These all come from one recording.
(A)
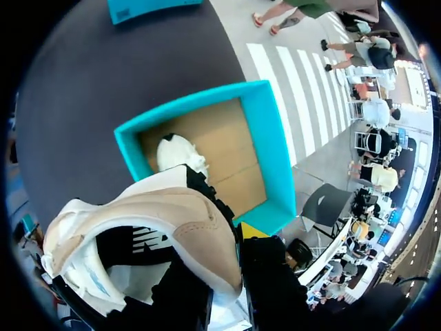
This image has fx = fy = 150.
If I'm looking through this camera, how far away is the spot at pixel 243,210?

0.463 metres

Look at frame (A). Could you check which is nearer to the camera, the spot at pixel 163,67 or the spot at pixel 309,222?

the spot at pixel 163,67

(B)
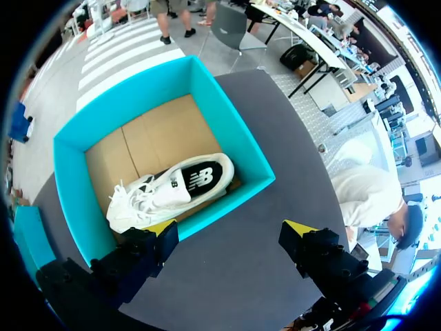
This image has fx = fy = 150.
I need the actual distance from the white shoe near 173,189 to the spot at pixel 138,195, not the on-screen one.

0.070 metres

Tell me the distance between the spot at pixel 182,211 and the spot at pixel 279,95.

0.482 metres

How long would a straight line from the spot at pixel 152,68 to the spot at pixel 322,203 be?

0.607 metres

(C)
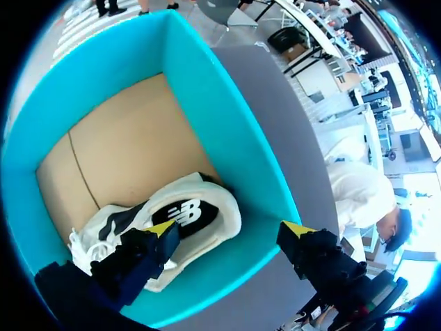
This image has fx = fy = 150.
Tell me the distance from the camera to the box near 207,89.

0.137 metres

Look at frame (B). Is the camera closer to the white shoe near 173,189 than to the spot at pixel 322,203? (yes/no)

yes

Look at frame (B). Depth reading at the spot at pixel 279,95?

0.452 metres

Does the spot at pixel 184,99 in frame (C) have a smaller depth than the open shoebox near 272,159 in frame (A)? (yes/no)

yes

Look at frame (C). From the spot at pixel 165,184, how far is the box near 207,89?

0.149 metres

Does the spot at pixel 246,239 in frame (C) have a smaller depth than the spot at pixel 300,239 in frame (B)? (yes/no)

no

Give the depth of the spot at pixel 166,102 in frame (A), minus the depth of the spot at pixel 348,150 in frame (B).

-0.266 metres

